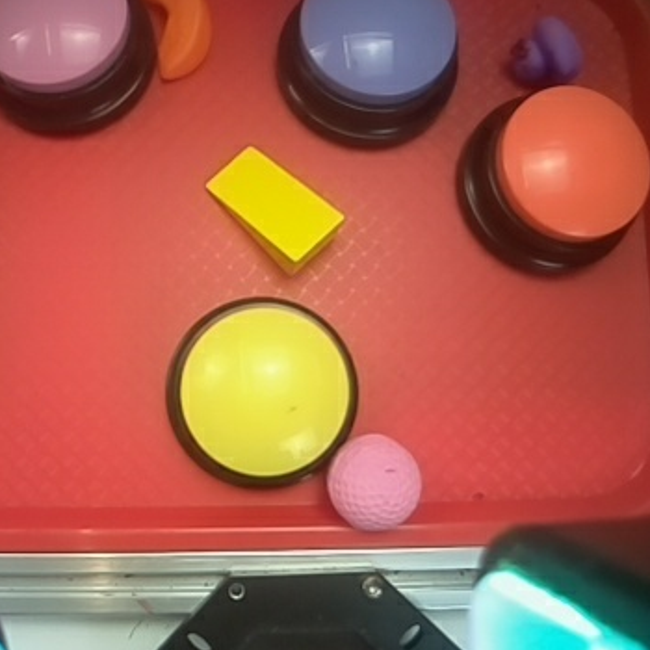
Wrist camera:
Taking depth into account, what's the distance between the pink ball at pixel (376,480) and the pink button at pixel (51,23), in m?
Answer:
0.247 m
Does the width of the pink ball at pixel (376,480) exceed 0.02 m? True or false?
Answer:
true
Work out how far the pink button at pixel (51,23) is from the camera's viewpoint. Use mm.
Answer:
263 mm
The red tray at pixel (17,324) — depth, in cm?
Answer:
29.1 cm
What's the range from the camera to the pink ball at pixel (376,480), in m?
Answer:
0.259 m
